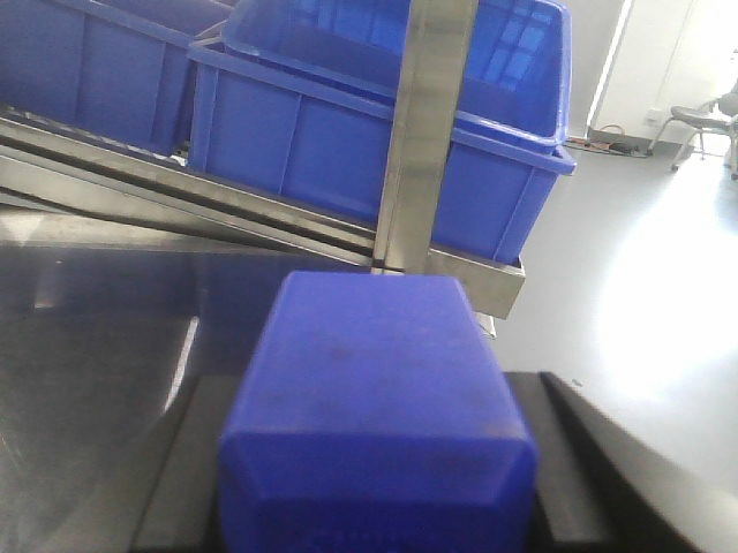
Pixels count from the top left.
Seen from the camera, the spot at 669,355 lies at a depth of 1912 mm.
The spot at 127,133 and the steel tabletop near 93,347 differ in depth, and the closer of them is the steel tabletop near 93,347.
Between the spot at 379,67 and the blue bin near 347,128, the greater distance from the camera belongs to the spot at 379,67.
